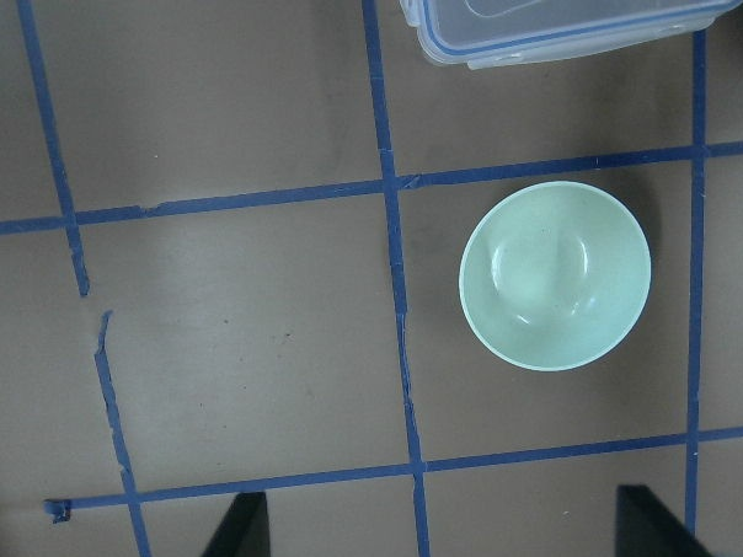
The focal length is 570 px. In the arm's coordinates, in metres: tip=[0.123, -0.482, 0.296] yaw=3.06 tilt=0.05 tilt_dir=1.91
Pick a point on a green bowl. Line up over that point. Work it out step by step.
Green bowl: at (556, 261)
Going straight down, the gripper lands at: (403, 307)
Gap right in the image ≈ 0.121 m
Gap up in the image ≈ 0.035 m
Image right, in the arm's axes = (cos(yaw), sin(yaw)) = (cos(3.06), sin(3.06)) = (-0.997, 0.082)
Image up, in the arm's axes = (-sin(yaw), cos(yaw)) = (-0.082, -0.997)
Move = gap right · image right + gap up · image up = 0.121 · (-0.997, 0.082) + 0.035 · (-0.082, -0.997) = (-0.124, -0.025) m
New position = tip + move = (0.123, -0.482) + (-0.124, -0.025) = (-0.001, -0.507) m
Length of the move = √((-0.124)² + (-0.025)²) = 0.126 m
Lined up before moving (within 0.02 m)? 0.126 ≥ 0.02, so no
